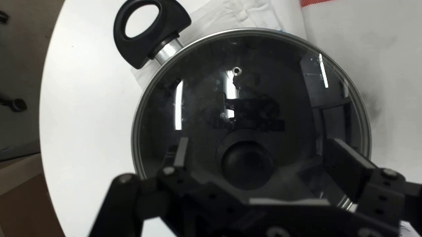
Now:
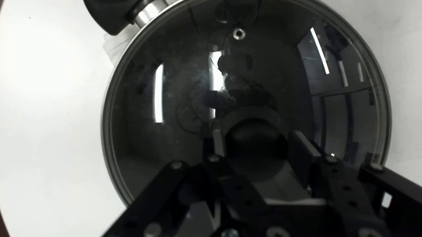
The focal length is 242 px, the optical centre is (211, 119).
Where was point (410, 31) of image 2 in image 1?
[406, 49]
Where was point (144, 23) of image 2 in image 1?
[164, 61]
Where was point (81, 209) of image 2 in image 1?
hidden
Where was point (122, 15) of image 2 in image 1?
[145, 54]
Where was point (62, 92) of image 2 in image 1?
[98, 105]
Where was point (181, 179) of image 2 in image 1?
on the gripper
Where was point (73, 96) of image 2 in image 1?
[107, 109]
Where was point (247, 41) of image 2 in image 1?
[244, 74]
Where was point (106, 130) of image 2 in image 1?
[133, 144]
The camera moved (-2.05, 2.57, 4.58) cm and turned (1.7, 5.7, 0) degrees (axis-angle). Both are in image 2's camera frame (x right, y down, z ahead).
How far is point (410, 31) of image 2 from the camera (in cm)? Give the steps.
Match in image 1: (406, 49)
Lens distortion: small
Without the rotation = (406, 49) rotated by (-1.7, -5.7, 0) degrees = (368, 61)
Shift in x = 368 − 410 = -42 px
Pixels from centre = 368 − 211 = 157 px
Depth = (focal length × move right − pixels from centre × move ahead) / shift = (242 × (-2.05) − 157 × 4.58) / (-42) = (-496.1 − 719.06) / (-42) = -1215.16 / (-42) = 28.9 cm
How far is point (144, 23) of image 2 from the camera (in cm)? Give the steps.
Match in image 1: (164, 61)
Lens distortion: small
Without the rotation = (164, 61) rotated by (-1.7, -5.7, 0) degrees = (139, 67)
Shift in y = 67 − 23 = 44 px
Pixels from centre = 67 − 119 = -52 px
Depth = (focal length × move down − pixels from centre × move ahead) / shift = (242 × 2.57 − (-52) × 4.58) / 44 = (621.94 − (-238.16)) / 44 = 860.1 / 44 = 19.5 cm
